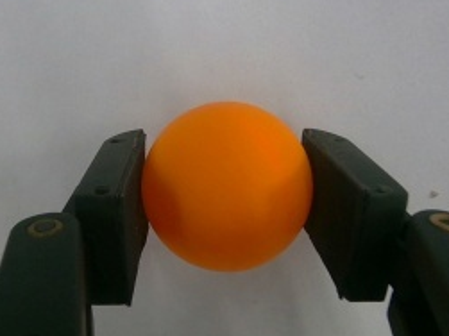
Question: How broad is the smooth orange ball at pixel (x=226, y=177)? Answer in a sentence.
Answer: My estimate is 1.6 in.

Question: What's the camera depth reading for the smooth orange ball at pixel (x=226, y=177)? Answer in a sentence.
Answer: It's about 3.4 in away.

